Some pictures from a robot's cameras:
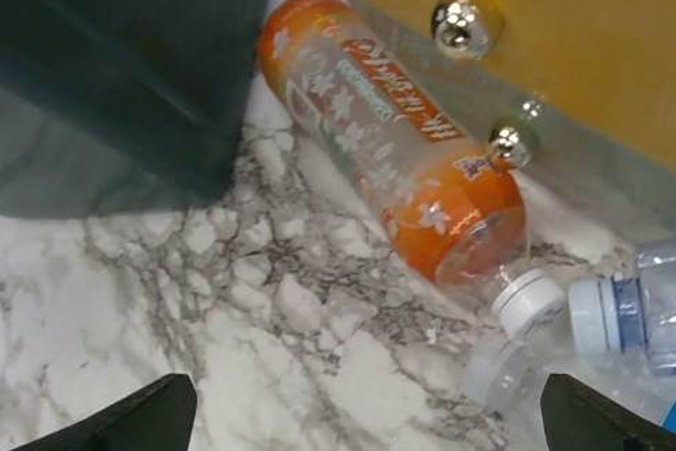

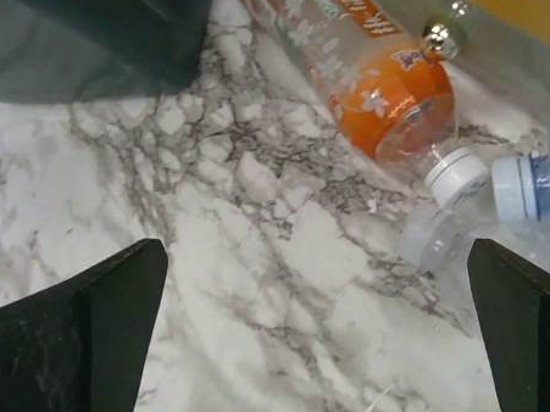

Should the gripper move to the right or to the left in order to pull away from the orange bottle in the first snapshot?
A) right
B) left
B

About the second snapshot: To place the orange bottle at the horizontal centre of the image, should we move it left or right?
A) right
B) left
B

